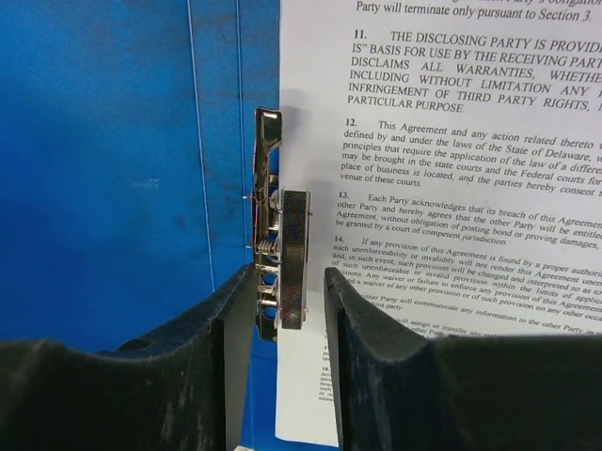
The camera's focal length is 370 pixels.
depth from camera for the metal clip
Use m. Leave out the unit. If something is missing from the image, reply none.
0.146
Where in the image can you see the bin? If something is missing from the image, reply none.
none
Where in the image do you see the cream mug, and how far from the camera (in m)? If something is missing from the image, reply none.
none
